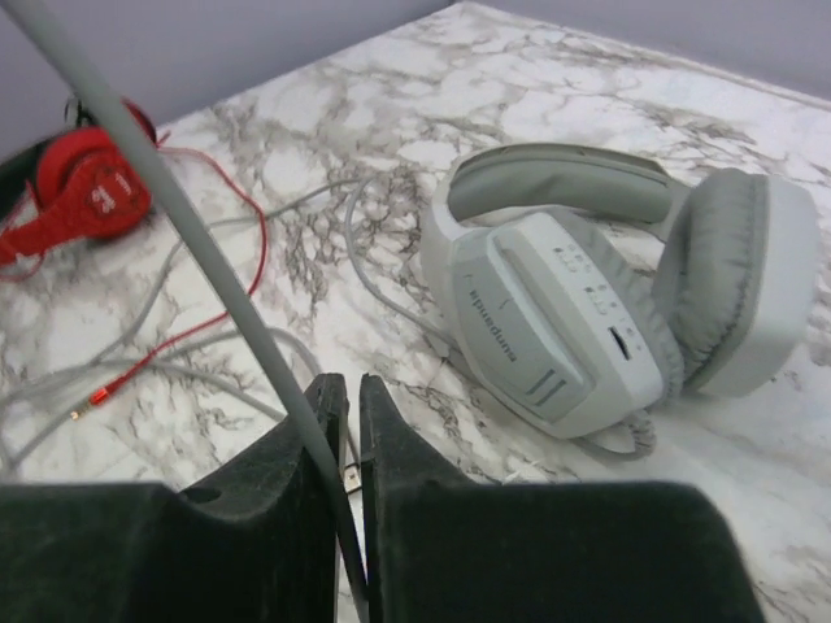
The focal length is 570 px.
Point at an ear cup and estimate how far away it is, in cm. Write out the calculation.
Pixel: (626, 282)
Endpoints: (580, 218), (680, 387)
Apparent size = sqrt((680 - 580)^2 + (387 - 218)^2) = 196 px
True size ≈ 8.3 cm
Distance from the camera = focal length * true size / apparent size = 570 * 8.3 / 196 = 24.1 cm
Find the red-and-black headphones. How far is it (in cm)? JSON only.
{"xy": [79, 181], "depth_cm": 41.8}
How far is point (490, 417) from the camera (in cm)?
29.8
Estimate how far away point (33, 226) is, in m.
0.420
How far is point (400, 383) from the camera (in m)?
0.322
